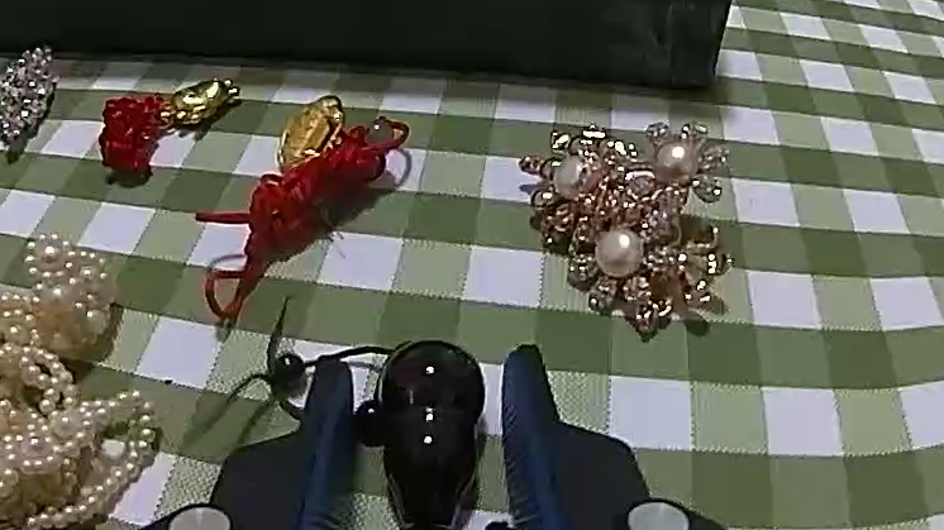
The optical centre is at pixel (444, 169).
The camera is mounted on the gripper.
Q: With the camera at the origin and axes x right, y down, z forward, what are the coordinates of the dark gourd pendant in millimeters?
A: (2, 35, 114)
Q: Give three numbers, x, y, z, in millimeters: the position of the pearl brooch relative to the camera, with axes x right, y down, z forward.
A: (40, 7, 144)
